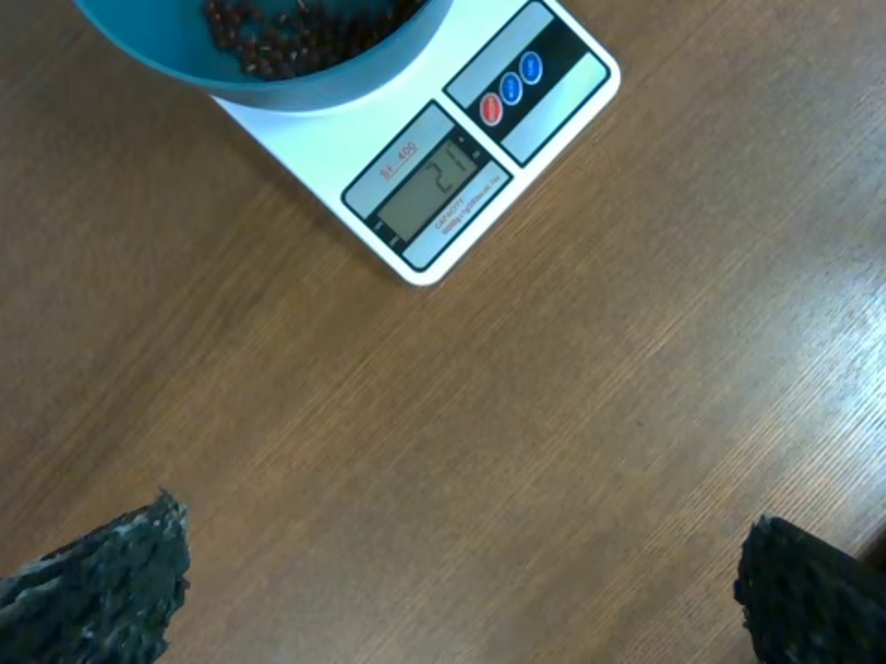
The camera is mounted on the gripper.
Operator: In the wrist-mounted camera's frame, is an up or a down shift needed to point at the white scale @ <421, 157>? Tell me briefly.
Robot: The answer is up.
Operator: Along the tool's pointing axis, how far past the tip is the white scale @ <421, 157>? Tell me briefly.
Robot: 9.2 inches in the pointing direction.
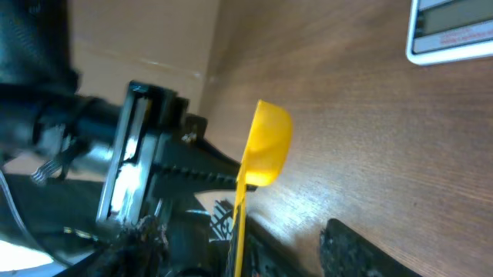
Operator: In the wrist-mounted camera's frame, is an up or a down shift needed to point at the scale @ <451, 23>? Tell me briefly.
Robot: The answer is up.
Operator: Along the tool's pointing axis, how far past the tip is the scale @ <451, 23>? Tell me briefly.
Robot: 5.8 inches in the pointing direction.
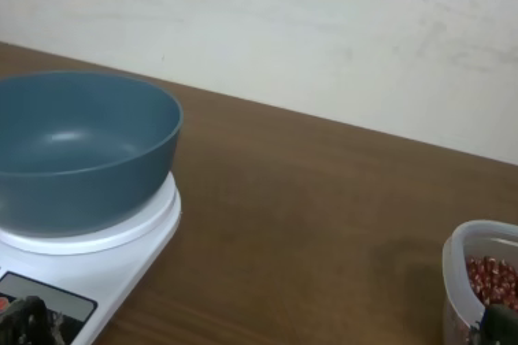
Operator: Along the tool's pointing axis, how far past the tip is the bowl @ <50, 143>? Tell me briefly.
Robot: 11.0 inches in the pointing direction.
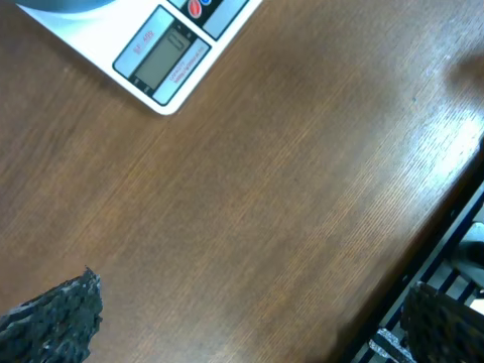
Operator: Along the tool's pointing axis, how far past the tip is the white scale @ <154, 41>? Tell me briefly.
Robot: 9.1 inches in the pointing direction.
